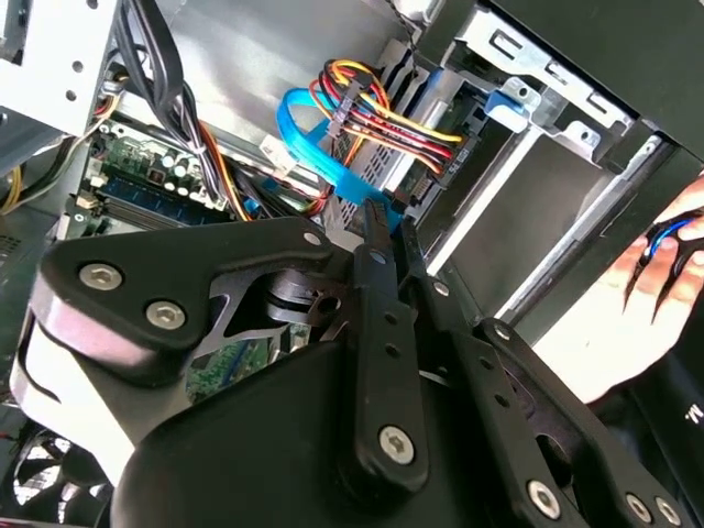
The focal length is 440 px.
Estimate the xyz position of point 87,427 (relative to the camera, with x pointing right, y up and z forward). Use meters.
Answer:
(-0.043, -0.027, 0.070)

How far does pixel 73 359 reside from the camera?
0.068 meters

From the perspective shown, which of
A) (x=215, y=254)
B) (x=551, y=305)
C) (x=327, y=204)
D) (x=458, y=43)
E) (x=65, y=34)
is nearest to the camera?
(x=215, y=254)

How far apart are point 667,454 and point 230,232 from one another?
728 mm

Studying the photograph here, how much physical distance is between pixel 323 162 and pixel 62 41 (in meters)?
0.091

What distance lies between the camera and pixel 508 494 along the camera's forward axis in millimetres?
65

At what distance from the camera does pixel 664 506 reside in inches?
3.28

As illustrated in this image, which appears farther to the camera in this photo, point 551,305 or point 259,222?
point 551,305

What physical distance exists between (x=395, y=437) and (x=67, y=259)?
61 mm

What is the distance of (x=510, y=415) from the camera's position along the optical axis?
3.25 inches

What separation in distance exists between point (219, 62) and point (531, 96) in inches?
8.34

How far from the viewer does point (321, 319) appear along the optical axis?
11.7 cm

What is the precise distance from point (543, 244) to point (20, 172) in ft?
1.032

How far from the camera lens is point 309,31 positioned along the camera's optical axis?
286mm

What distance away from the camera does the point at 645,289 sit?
0.387 m

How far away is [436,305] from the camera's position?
0.389 feet

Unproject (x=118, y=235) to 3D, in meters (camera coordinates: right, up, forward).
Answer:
(-0.044, 0.005, 0.083)

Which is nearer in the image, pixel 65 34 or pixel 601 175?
pixel 65 34

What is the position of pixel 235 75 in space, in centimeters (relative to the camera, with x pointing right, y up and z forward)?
(-7.8, 12.6, 29.6)

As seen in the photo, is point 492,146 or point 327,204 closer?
point 492,146

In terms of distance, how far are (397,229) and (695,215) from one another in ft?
1.132

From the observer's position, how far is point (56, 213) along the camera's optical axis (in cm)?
32.4

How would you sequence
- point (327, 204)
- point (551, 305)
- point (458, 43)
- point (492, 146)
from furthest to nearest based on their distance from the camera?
point (327, 204)
point (551, 305)
point (492, 146)
point (458, 43)
